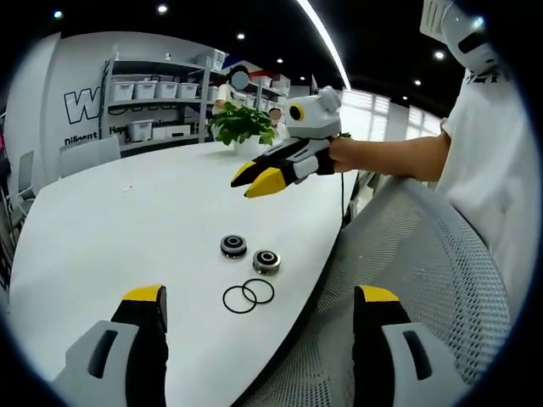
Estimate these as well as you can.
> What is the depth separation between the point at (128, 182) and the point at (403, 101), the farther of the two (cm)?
307.0 cm.
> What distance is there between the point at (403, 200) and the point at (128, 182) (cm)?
77.6 cm.
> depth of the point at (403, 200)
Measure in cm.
23.6 cm.
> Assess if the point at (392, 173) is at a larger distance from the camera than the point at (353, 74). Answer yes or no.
No.
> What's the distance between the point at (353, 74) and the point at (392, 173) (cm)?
513.7 cm.
